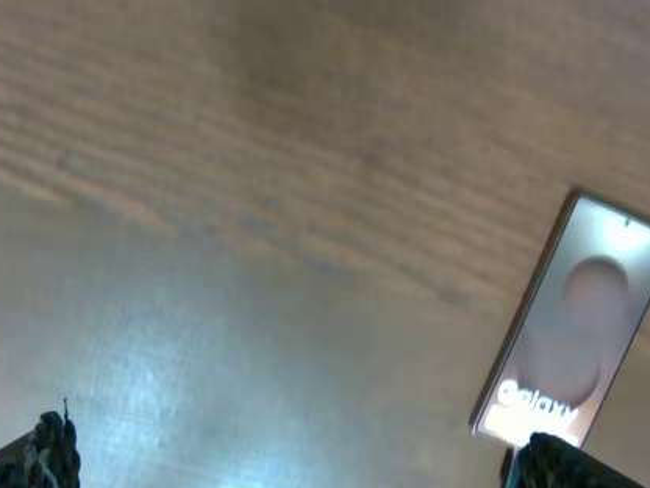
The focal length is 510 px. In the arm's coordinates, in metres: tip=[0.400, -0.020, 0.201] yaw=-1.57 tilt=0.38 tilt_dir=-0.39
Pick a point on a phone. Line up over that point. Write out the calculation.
Phone: pixel (610, 247)
Going straight down, the gripper lands at: (252, 300)
Error right in the picture ≈ 0.220 m
Error up in the picture ≈ 0.033 m
Picture right, in the arm's axes = (cos(yaw), sin(yaw)) = (cos(-1.57), sin(-1.57)) = (0.001, -1.000)
Picture up, in the arm's axes = (-sin(yaw), cos(yaw)) = (1.000, 0.001)
Move = error right × picture right + error up × picture up = 0.220 × (0.001, -1.000) + 0.033 × (1.000, 0.001) = (0.033, -0.220) m
Target = tip + move = (0.400, -0.020) + (0.033, -0.220) = (0.433, -0.240) m
Length of the move = √(0.033² + (-0.220)²) = 0.222 m
Lined up to begin with (within 0.02 m)? 0.222 ≥ 0.02, so no
